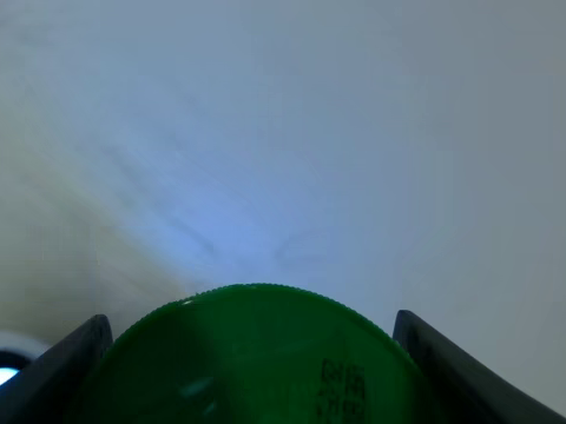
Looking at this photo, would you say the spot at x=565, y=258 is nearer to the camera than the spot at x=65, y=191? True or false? False.
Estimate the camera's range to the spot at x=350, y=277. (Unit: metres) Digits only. 0.186
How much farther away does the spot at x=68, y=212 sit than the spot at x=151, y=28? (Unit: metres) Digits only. 0.023
